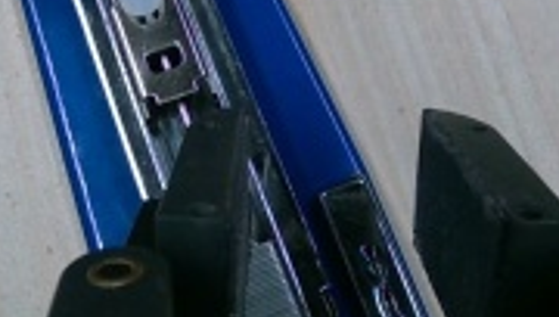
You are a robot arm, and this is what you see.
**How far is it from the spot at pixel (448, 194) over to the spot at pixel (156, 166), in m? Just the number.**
0.056

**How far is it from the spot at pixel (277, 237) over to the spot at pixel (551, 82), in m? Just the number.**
0.074

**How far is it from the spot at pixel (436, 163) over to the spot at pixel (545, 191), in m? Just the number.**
0.016

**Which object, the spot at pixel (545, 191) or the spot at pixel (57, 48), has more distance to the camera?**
spot at pixel (57, 48)

